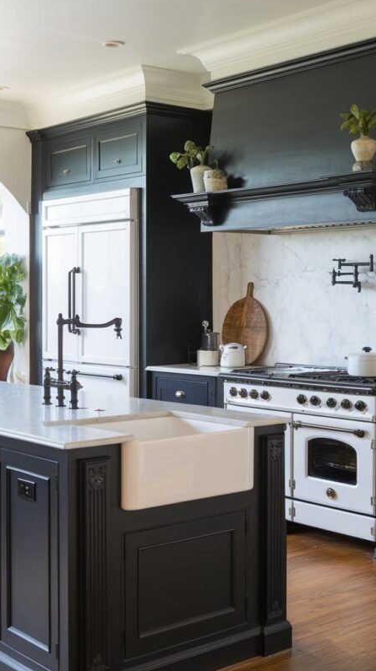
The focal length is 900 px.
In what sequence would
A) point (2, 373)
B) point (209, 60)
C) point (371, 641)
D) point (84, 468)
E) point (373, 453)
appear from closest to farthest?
point (84, 468) < point (371, 641) < point (373, 453) < point (209, 60) < point (2, 373)

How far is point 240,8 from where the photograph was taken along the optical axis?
15.7 feet

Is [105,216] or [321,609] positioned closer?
[321,609]

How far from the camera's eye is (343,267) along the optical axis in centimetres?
561

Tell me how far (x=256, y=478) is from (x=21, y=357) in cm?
443

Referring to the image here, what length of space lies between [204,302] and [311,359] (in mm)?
1044

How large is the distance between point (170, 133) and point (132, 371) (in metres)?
1.68

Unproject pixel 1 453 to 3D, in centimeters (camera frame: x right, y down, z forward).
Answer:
(-67, 43, 324)

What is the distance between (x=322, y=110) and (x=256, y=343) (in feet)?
5.88

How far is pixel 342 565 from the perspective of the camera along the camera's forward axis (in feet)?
15.1

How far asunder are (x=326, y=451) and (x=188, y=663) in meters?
2.04

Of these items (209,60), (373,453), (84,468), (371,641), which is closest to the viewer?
(84,468)

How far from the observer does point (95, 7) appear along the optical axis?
189 inches

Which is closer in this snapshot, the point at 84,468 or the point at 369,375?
the point at 84,468

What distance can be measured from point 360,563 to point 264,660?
1414 millimetres

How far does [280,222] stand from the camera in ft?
17.4

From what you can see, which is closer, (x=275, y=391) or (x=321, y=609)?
(x=321, y=609)

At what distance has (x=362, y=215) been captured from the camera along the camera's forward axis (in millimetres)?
4768

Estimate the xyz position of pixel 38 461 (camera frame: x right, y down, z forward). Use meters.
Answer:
(-0.50, 0.42, 3.02)

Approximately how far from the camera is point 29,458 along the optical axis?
3077mm

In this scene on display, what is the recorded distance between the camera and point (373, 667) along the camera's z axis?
3284 mm

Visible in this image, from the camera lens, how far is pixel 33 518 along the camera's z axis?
3.05 metres

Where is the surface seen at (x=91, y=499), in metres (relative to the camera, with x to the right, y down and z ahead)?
(-0.31, 0.53, 2.90)
